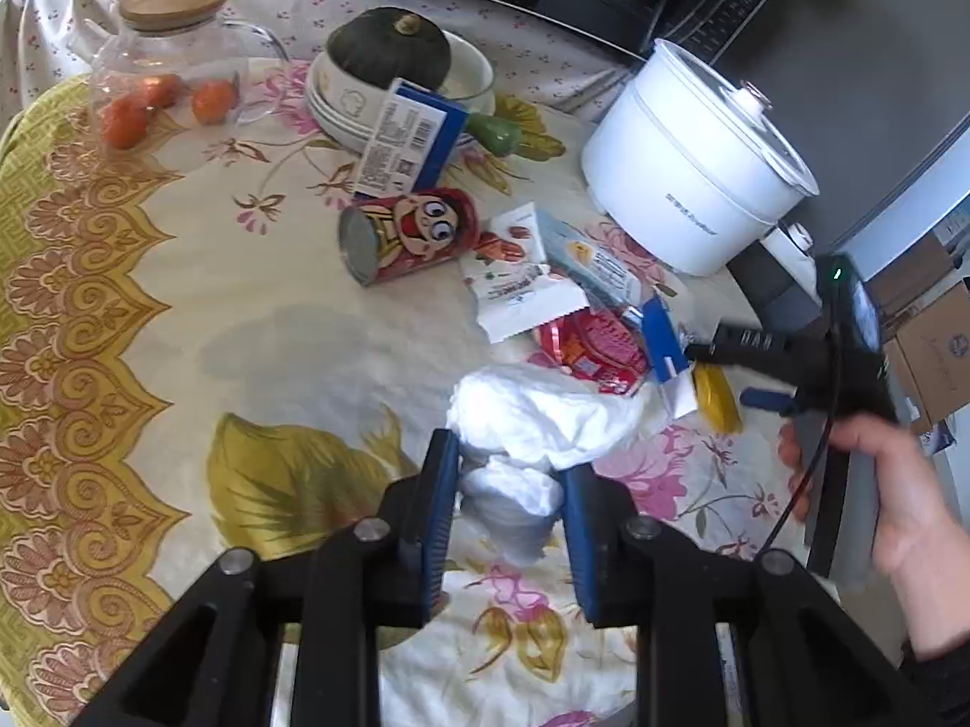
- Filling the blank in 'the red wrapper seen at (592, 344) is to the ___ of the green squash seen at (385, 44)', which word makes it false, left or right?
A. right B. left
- B
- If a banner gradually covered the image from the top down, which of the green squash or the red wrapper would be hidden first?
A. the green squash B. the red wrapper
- A
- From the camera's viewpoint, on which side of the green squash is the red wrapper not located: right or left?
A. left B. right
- A
